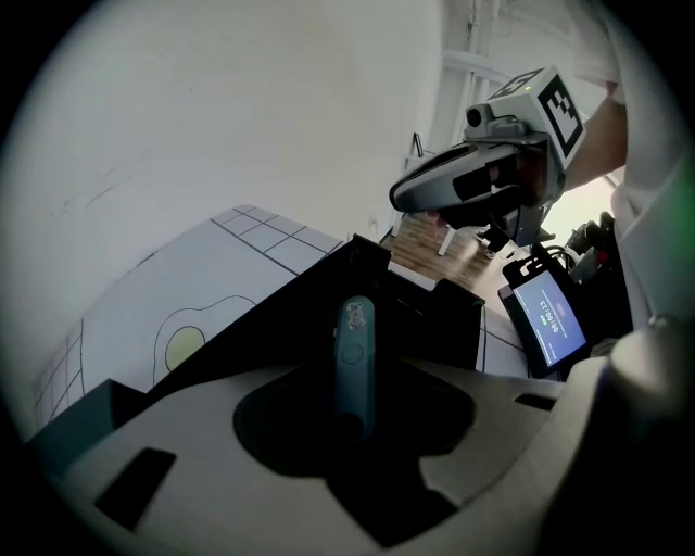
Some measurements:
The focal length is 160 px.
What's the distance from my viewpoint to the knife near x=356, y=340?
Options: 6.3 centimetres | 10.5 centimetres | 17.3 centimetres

10.5 centimetres

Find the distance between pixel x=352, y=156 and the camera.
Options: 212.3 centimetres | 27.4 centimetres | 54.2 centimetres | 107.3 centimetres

54.2 centimetres

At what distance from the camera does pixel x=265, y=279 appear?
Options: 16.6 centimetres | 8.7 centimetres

16.6 centimetres

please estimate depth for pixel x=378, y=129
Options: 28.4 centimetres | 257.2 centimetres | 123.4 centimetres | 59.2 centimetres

59.2 centimetres

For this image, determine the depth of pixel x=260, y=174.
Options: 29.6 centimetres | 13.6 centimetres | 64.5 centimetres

29.6 centimetres

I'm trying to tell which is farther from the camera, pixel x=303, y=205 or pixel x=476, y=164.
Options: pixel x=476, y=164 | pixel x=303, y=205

pixel x=303, y=205

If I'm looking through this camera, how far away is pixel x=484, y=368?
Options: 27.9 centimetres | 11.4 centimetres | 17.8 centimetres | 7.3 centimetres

11.4 centimetres

